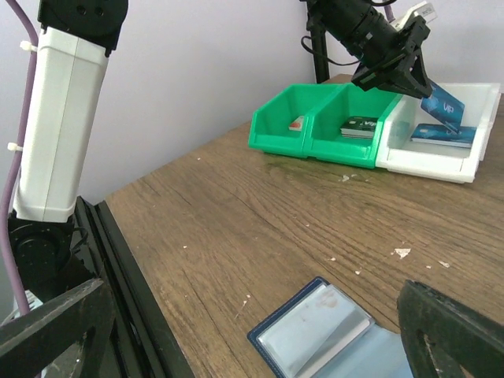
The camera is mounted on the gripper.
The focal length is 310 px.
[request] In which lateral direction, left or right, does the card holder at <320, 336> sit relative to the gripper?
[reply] right
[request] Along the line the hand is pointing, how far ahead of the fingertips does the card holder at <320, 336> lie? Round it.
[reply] about 13 cm
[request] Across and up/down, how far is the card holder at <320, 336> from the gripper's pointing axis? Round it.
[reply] right by 6 cm / down by 18 cm
